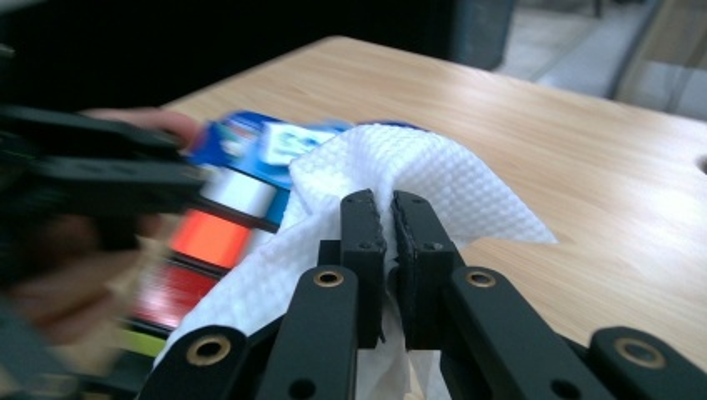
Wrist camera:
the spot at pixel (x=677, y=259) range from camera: 0.248 meters
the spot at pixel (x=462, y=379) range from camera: 0.065 meters
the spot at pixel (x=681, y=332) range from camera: 0.210 meters
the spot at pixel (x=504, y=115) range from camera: 0.402 meters
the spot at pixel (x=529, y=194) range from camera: 0.305 meters
